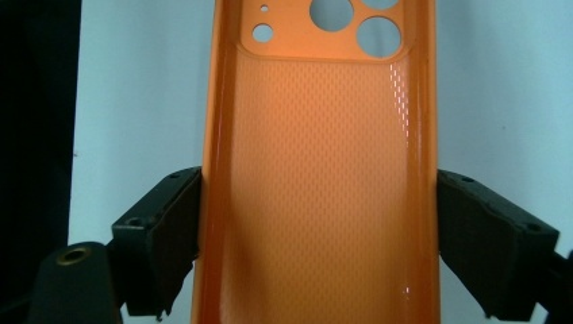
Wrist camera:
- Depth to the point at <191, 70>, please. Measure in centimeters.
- roughly 18.6 centimeters
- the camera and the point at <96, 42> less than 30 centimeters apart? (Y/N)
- Y
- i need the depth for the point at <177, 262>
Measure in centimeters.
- roughly 7.2 centimeters
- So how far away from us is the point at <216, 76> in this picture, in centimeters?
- roughly 9.2 centimeters
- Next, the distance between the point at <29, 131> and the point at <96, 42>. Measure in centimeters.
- roughly 10.0 centimeters
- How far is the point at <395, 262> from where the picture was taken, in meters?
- roughly 0.092 meters
